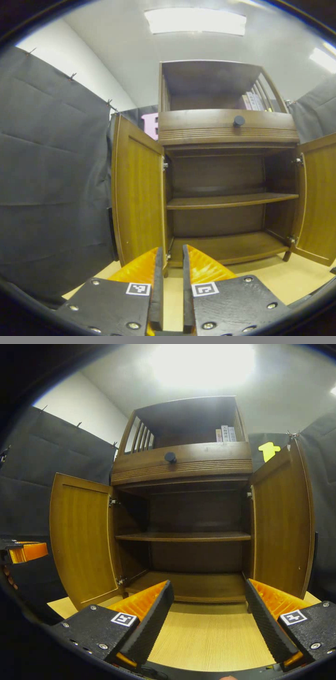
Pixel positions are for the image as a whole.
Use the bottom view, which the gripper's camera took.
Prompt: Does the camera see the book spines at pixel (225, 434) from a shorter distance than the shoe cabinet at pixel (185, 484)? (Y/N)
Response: N

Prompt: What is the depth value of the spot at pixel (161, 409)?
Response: About 63.0 cm

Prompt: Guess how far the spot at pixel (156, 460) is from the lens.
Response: About 50.5 cm

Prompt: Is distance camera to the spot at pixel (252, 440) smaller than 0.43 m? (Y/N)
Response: N

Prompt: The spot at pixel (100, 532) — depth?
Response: About 50.6 cm

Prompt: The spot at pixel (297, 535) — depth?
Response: About 18.0 cm

